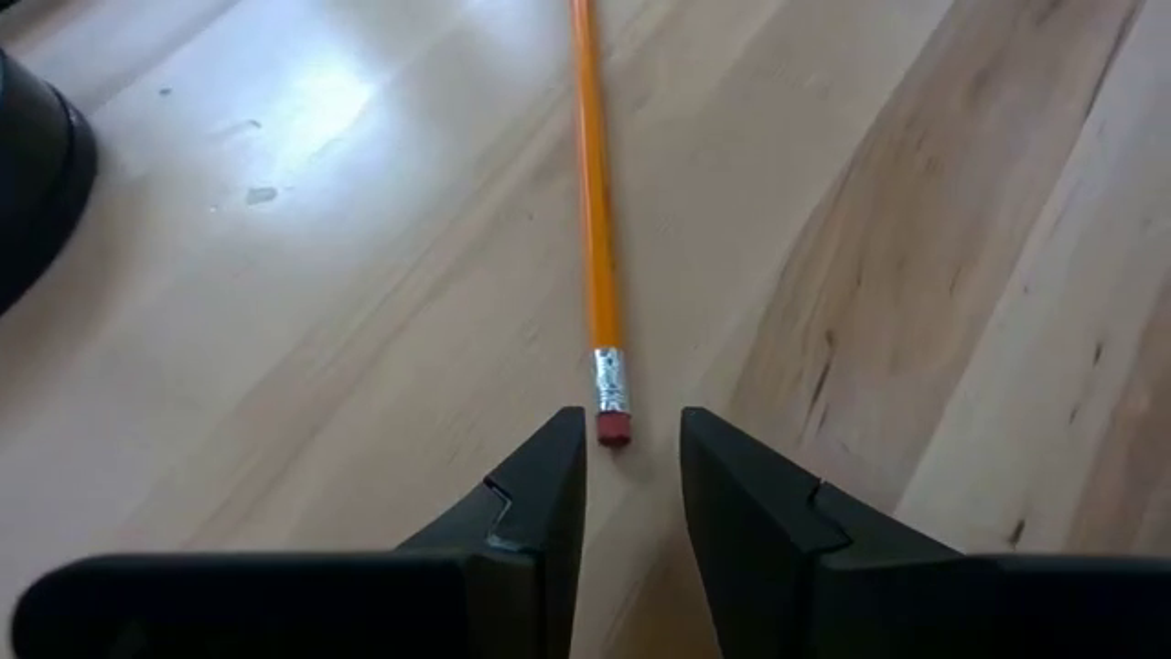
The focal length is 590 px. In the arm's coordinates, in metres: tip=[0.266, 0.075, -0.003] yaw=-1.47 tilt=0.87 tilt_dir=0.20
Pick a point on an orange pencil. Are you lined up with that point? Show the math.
Orange pencil: at (591, 121)
Going straight down, the gripper lands at: (646, 453)
Error right in the picture ≈ -0.010 m
Error up in the picture ≈ 0.092 m
Picture right, in the arm's axes = (cos(yaw), sin(yaw)) = (cos(-1.47), sin(-1.47)) = (0.101, -0.995)
Picture up, in the arm's axes = (-sin(yaw), cos(yaw)) = (0.995, 0.101)
Move = error right · picture right + error up · picture up = -0.010 · (0.101, -0.995) + 0.092 · (0.995, 0.101) = (0.091, 0.019) m
Target = tip + move = (0.266, 0.075) + (0.091, 0.019) = (0.357, 0.094) m
Length of the move = √(0.091² + 0.019²) = 0.093 m
Lined up (within 0.02 m)? 0.093 ≥ 0.02, so no
